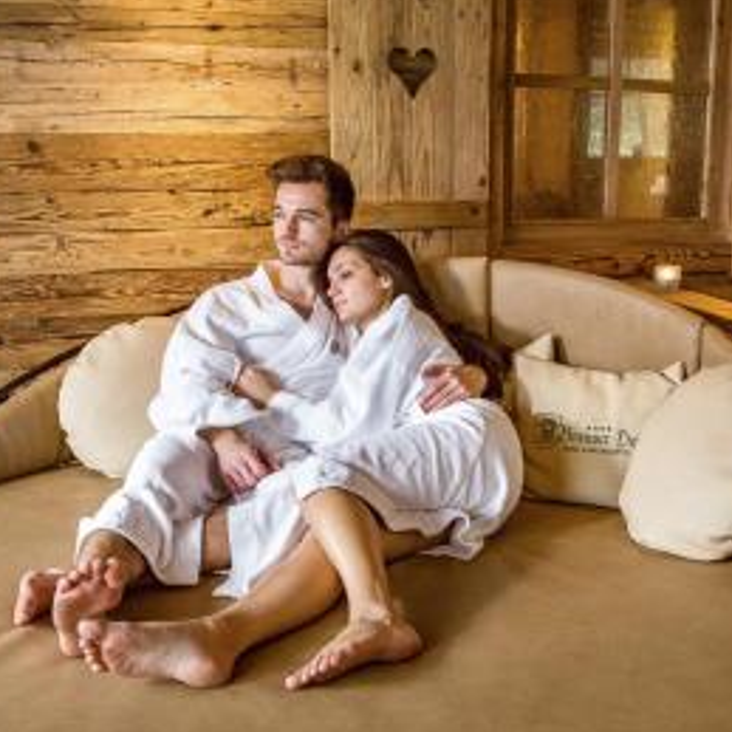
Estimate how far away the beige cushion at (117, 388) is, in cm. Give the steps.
Opposite edges: (147, 317), (111, 478)
Physical size ≈ 36.7 cm
Apparent size = √((147 − 111)² + (478 − 317)²) = 165 px
Focal length ≈ 1130 px
Depth = focal length × physical size / apparent size = 1130 × 36.7 / 165 = 251.3 cm
